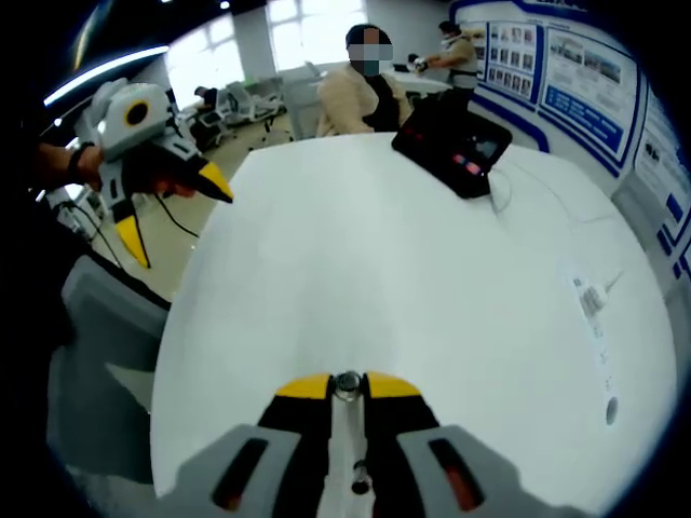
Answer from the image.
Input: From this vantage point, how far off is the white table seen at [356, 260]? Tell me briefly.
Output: 26.2 cm.
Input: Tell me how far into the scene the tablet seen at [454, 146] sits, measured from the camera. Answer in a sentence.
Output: I'd estimate 32.5 cm.
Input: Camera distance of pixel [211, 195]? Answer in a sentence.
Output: Pixel [211, 195] sits about 18.5 cm away.
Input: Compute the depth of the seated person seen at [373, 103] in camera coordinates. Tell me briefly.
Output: 70.0 cm, roughly.
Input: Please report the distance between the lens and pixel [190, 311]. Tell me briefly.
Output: About 23.5 cm.
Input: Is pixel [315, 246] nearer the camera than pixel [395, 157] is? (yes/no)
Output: yes
